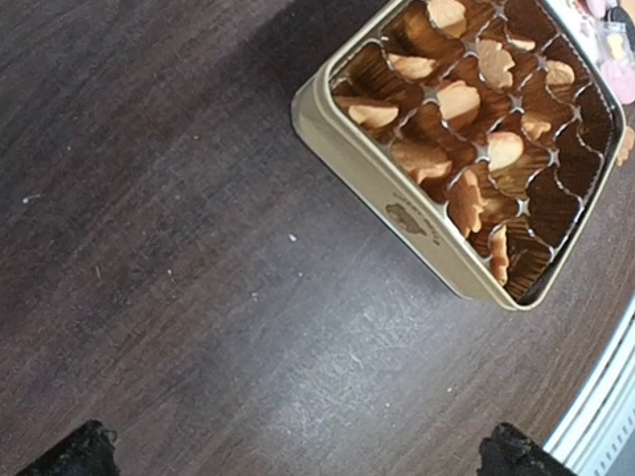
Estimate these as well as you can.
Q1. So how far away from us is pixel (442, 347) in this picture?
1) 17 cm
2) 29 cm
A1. 2

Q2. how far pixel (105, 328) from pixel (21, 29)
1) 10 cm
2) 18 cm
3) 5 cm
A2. 2

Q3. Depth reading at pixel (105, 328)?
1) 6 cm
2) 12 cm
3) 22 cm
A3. 3

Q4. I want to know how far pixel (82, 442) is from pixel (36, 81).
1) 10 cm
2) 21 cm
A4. 2

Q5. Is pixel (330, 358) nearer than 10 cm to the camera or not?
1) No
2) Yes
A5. 1

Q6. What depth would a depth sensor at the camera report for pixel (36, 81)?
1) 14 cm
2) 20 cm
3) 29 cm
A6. 2

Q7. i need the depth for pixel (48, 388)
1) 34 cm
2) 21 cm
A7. 2

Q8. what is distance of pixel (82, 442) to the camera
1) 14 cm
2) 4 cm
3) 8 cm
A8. 3

